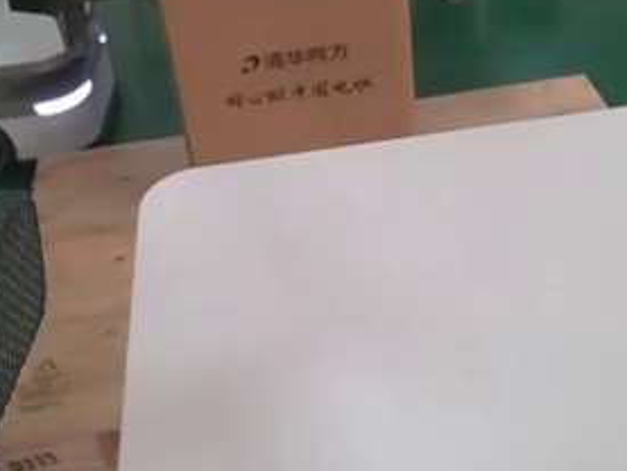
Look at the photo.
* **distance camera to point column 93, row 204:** 6.4 feet
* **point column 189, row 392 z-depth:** 2.0 feet
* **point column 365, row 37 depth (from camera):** 5.3 feet
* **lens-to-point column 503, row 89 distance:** 6.9 feet
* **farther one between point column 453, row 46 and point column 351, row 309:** point column 453, row 46
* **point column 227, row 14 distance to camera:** 5.2 feet
